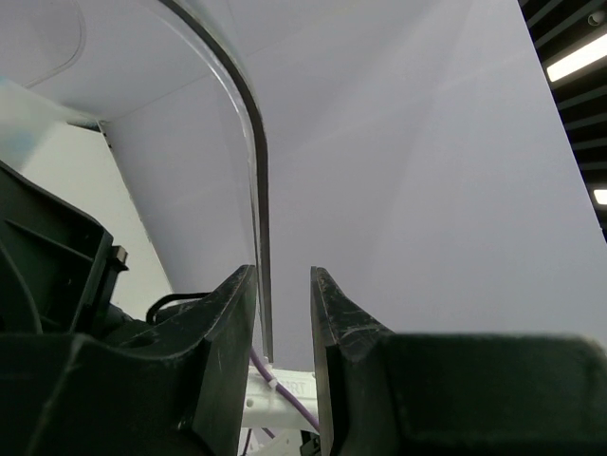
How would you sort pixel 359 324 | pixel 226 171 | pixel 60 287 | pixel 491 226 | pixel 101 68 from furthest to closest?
pixel 226 171
pixel 491 226
pixel 101 68
pixel 60 287
pixel 359 324

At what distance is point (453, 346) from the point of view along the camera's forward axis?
3.4cm

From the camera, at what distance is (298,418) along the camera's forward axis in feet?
1.273

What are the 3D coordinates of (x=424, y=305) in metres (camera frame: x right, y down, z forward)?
(0.289, 0.166, 0.838)

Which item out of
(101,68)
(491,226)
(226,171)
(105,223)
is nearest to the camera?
(101,68)

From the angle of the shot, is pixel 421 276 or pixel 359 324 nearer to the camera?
pixel 359 324

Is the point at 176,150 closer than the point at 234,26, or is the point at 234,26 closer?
the point at 234,26

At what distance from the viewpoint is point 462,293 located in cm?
82.3

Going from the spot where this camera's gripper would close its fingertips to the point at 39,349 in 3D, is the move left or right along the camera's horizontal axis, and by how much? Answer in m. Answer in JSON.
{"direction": "left", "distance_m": 0.018}

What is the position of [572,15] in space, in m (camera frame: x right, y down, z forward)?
(1.765, -1.379, 2.362)

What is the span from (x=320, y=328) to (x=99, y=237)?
185 mm

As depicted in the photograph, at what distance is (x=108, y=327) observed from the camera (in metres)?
0.241

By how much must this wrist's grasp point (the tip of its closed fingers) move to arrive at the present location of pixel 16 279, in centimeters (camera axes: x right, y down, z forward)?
(-13.0, 0.7, 2.9)

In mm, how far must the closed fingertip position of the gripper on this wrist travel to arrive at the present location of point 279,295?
766

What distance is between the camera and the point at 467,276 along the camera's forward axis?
0.817 metres

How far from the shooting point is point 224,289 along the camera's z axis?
0.113m

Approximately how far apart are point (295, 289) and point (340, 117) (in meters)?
0.410

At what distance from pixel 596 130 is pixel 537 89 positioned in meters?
2.317

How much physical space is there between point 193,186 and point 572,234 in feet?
2.784

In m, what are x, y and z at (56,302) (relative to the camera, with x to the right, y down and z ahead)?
(-0.130, 0.038, 0.200)

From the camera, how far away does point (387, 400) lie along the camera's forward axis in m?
0.037

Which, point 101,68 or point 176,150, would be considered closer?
point 101,68

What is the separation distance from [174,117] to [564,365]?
0.950 m

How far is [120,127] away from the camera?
0.898 m

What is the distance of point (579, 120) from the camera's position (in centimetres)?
248.2

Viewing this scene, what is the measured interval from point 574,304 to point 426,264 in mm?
325

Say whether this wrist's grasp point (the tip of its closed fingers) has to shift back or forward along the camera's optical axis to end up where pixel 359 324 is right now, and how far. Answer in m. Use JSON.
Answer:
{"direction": "back", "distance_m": 0.063}
